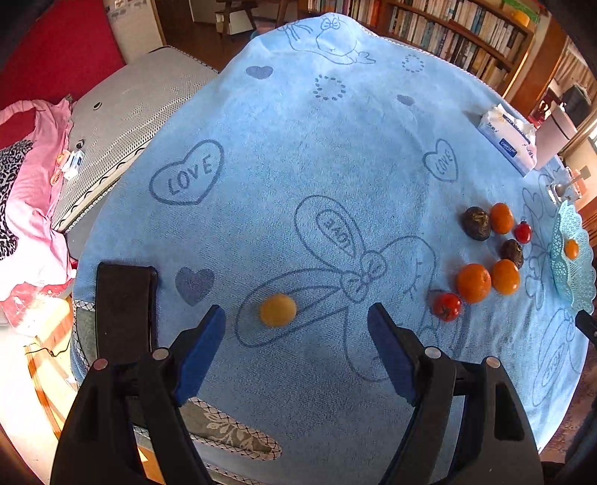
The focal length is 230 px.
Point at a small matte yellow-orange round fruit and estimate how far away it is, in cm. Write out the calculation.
Pixel: (278, 310)
Edge pixels: (259, 310), (296, 310)
Size in the image = 296 - 259 = 37 px
True size: about 2.8 cm
Distance from the camera = focal length * true size / size in the image = 230 * 2.8 / 37 = 17.4 cm
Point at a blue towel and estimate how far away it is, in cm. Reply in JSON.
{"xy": [322, 174], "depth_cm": 22.9}
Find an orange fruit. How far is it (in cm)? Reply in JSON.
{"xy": [473, 280], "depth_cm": 16.8}
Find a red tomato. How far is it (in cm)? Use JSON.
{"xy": [448, 303], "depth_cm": 17.0}
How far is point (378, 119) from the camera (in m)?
0.259
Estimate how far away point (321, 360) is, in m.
0.170
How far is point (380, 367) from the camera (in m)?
0.166
